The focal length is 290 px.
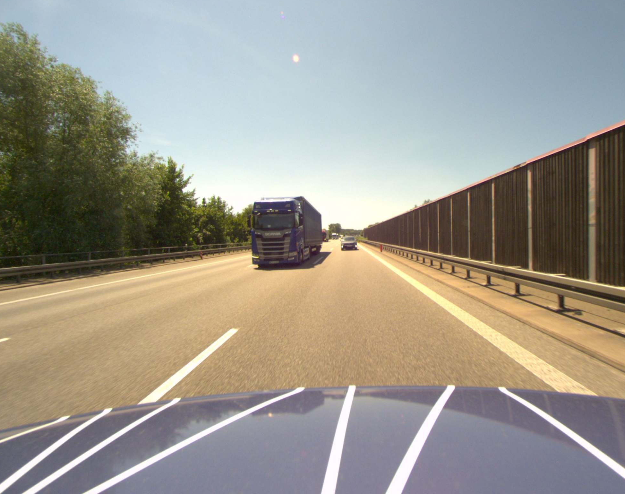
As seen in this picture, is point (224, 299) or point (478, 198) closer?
point (224, 299)

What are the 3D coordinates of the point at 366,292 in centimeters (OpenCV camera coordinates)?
(164, 132, 838)

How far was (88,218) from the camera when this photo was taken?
2027 centimetres

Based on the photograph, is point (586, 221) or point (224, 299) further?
point (224, 299)

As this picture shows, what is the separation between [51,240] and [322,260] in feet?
50.0

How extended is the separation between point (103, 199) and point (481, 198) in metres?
22.5

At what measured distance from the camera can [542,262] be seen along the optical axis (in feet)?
21.7

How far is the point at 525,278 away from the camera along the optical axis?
7.39 meters

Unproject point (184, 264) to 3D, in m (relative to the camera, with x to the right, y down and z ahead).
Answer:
(-9.16, 1.24, 23.18)

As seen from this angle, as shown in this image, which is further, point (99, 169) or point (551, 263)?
point (99, 169)

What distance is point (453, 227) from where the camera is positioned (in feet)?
41.5

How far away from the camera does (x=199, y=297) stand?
919cm

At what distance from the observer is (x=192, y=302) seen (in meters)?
8.49

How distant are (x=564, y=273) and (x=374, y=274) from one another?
22.7 ft

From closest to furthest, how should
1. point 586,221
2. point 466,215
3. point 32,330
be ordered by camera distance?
1. point 586,221
2. point 32,330
3. point 466,215

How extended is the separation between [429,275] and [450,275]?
0.75 m

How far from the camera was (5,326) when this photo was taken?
23.9 ft

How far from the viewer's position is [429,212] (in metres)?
16.5

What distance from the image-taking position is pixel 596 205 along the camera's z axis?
497cm

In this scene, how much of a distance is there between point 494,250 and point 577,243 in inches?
137

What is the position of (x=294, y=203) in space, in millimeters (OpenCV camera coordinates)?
(-808, -2364, 15876)

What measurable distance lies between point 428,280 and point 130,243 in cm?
2361

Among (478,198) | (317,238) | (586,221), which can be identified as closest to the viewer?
(586,221)
